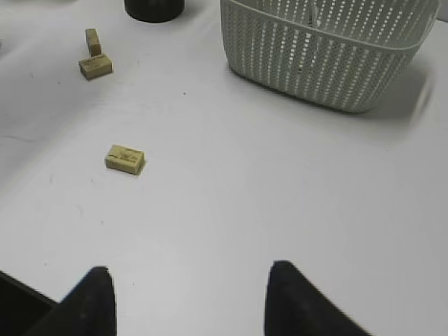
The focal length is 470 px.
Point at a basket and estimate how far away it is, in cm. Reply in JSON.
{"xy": [332, 48], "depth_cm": 43.9}
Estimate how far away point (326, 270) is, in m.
0.38
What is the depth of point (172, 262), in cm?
38.3
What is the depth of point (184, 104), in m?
0.50
